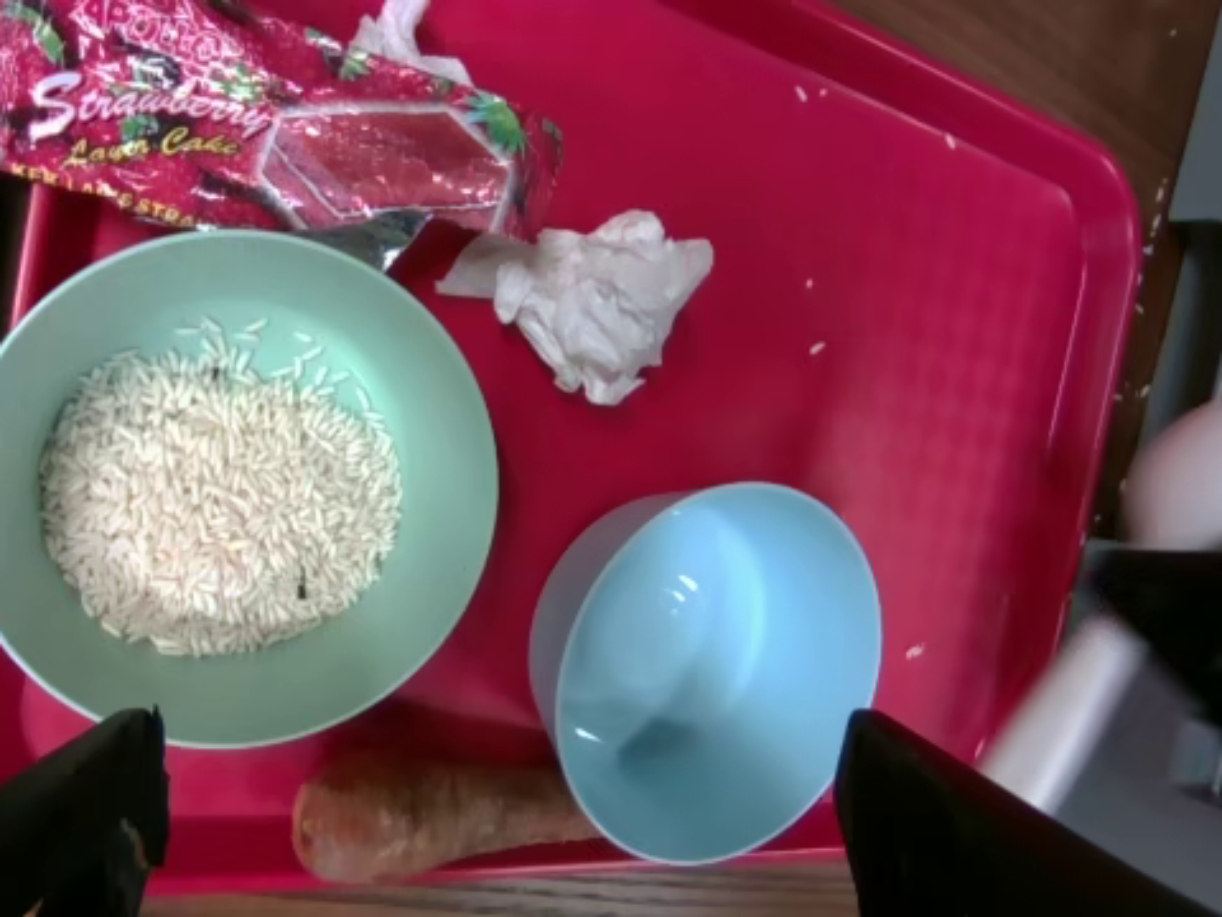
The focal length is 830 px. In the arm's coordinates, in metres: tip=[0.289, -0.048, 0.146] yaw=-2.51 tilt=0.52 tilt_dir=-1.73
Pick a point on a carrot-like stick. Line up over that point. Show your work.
Carrot-like stick: pixel (395, 816)
Spot straight below the gripper: (311, 538)
Offset right in the image ≈ 0.019 m
Offset up in the image ≈ -0.074 m
Image right, in the arm's axes = (cos(yaw), sin(yaw)) = (cos(-2.51), sin(-2.51)) = (-0.807, -0.590)
Image up, in the arm's axes = (-sin(yaw), cos(yaw)) = (0.590, -0.807)
Move = offset right × image right + offset up × image up = 0.019 × (-0.807, -0.590) + (-0.074) × (0.590, -0.807) = (-0.059, 0.049) m
Goal = tip + move = (0.289, -0.048) + (-0.059, 0.049) = (0.230, 0.001) m
Length of the move = √((-0.059)² + 0.049²) = 0.077 m
Lined up already (within 0.02 m)? 0.077 ≥ 0.02, so no
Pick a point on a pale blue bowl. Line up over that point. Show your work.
Pale blue bowl: pixel (706, 615)
Spot straight below the gripper: (311, 538)
Offset right in the image ≈ 0.141 m
Offset up in the image ≈ -0.040 m
Image right, in the arm's axes = (cos(yaw), sin(yaw)) = (cos(-2.51), sin(-2.51)) = (-0.807, -0.590)
Image up, in the arm's axes = (-sin(yaw), cos(yaw)) = (0.590, -0.807)
Move = offset right × image right + offset up × image up = 0.141 × (-0.807, -0.590) + (-0.040) × (0.590, -0.807) = (-0.137, -0.051) m
Goal = tip + move = (0.289, -0.048) + (-0.137, -0.051) = (0.152, -0.099) m
Length of the move = √((-0.137)² + (-0.051)²) = 0.146 m
Lined up already (within 0.02 m)? 0.146 ≥ 0.02, so no
